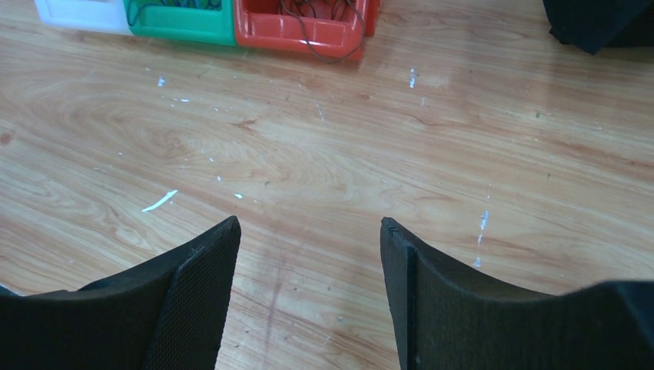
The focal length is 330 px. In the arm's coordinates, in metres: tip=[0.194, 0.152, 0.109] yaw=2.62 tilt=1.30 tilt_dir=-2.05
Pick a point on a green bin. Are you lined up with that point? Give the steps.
Green bin: at (181, 23)
Where the gripper would land, going straight down: (335, 269)
Offset right in the image ≈ -0.143 m
Offset up in the image ≈ 0.227 m
Image right, in the arm's axes = (cos(yaw), sin(yaw)) = (cos(2.62), sin(2.62)) = (-0.867, 0.498)
Image up, in the arm's axes = (-sin(yaw), cos(yaw)) = (-0.498, -0.867)
Move = offset right × image right + offset up × image up = -0.143 × (-0.867, 0.498) + 0.227 × (-0.498, -0.867) = (0.011, -0.268) m
New position = tip + move = (0.194, 0.152) + (0.011, -0.268) = (0.205, -0.116) m
Distance to move = √(0.011² + (-0.268)²) = 0.268 m
Lined up (within 0.02 m)? 0.268 ≥ 0.02, so no
